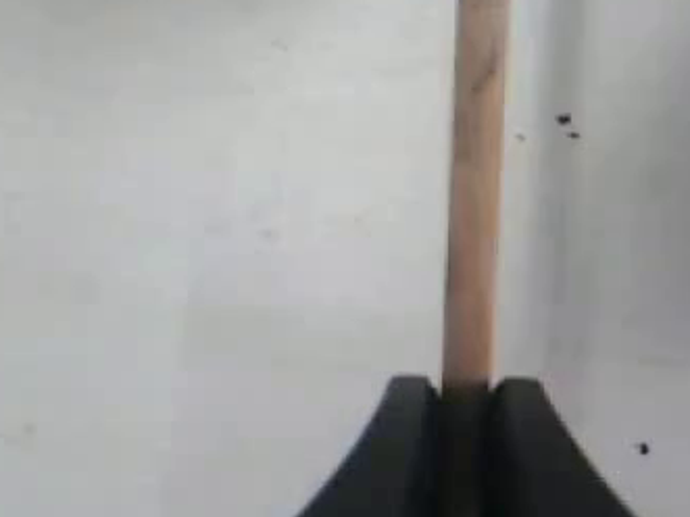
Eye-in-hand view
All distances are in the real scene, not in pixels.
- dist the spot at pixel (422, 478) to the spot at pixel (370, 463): 0.5cm
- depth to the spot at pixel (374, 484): 9.2cm
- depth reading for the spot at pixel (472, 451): 11.4cm
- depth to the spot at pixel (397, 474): 9.3cm
